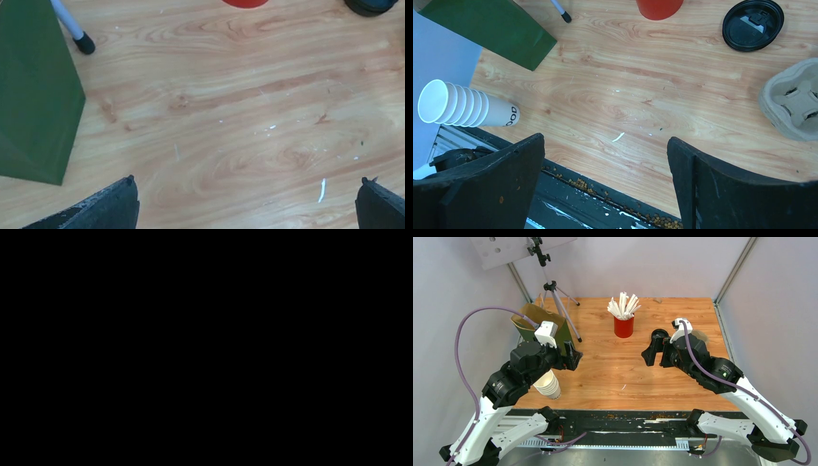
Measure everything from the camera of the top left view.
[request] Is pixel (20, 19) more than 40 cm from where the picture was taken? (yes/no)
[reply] No.
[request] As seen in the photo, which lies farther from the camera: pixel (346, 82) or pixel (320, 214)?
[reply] Pixel (346, 82).
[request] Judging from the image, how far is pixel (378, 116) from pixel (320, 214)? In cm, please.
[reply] 17.5 cm.
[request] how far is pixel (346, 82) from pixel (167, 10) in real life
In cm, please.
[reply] 27.5 cm.
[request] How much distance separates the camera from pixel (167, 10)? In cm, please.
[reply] 54.5 cm.
